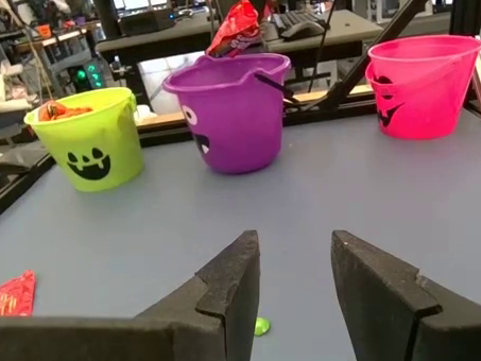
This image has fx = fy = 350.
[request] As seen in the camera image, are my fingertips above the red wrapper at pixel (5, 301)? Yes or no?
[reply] Yes.
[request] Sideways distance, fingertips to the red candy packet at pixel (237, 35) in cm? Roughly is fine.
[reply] To line the gripper up with the red candy packet at pixel (237, 35), it needs to move 4 cm left.
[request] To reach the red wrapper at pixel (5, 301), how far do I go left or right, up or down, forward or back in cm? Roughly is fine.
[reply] Relative to the jaws and in their own frame, the red wrapper at pixel (5, 301) is 26 cm left, 15 cm down and 17 cm forward.
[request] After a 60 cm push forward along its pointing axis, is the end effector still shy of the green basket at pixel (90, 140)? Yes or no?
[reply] no
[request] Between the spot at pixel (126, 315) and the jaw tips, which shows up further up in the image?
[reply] In the image, the jaw tips appear further up.
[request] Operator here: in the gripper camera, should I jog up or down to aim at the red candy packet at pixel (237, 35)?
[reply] In my own camera frame, to point at the red candy packet at pixel (237, 35) I have to go up.
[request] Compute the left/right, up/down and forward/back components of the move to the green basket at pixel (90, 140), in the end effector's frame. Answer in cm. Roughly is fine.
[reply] The hand-frame displacement from the fingertips to the green basket at pixel (90, 140) is 24 cm left, 4 cm down and 36 cm forward.
